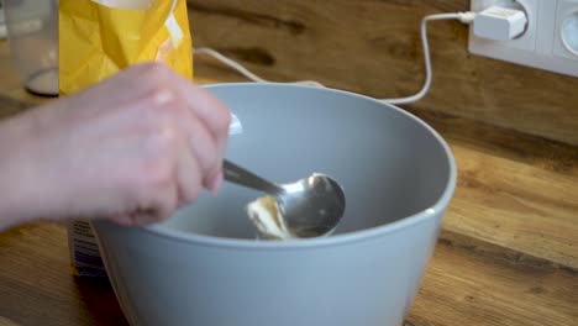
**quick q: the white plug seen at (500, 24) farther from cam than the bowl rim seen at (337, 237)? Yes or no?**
Yes

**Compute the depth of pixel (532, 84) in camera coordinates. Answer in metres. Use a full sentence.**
The distance between the lens and pixel (532, 84) is 1.209 metres.

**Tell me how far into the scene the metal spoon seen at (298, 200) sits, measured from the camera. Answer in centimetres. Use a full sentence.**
The camera sees the metal spoon seen at (298, 200) at a depth of 100.3 centimetres.

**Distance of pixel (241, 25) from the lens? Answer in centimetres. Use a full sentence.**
Pixel (241, 25) has a depth from the camera of 139.5 centimetres.

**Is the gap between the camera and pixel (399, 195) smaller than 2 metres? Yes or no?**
Yes

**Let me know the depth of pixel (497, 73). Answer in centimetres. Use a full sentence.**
Seen from the camera, pixel (497, 73) lies at a depth of 122.8 centimetres.

